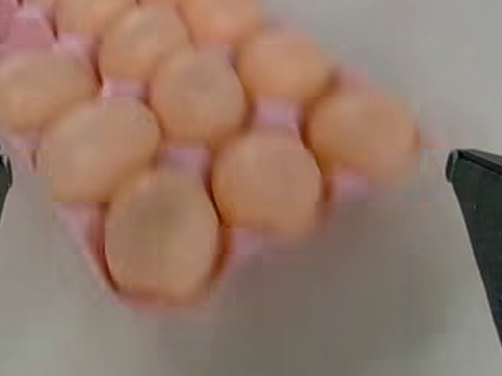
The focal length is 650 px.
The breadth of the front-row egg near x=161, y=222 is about 4.0 centimeters.
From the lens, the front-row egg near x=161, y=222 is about 22.0 centimeters away.
